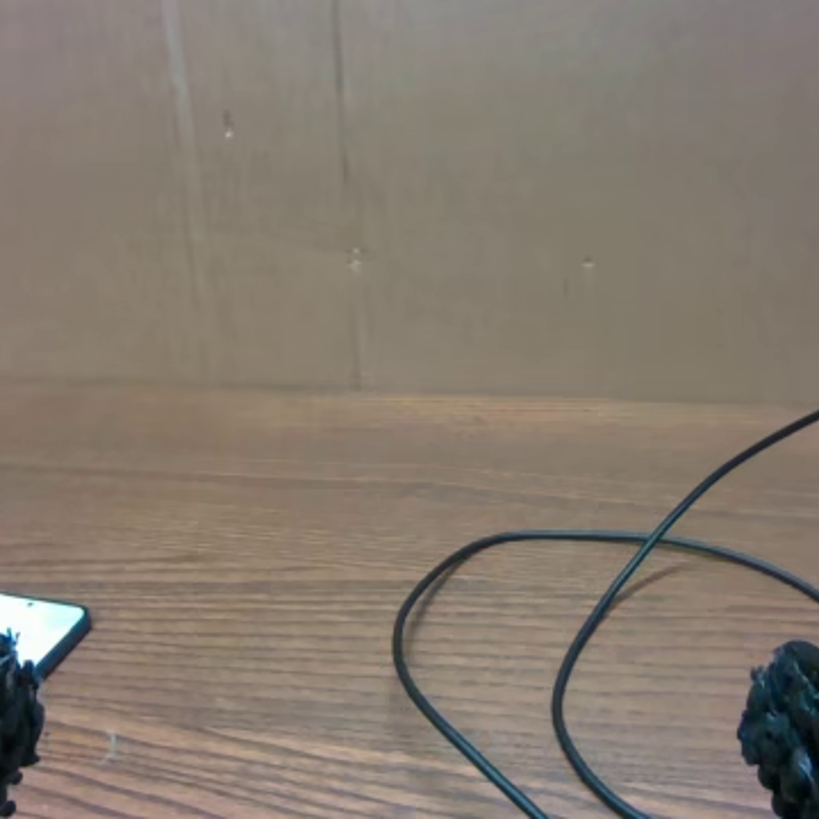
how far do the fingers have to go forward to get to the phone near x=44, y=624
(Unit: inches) 8.8 in in the pointing direction.
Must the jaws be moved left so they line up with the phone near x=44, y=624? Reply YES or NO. YES
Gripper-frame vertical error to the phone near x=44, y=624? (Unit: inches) The gripper should go 7.4 in down.
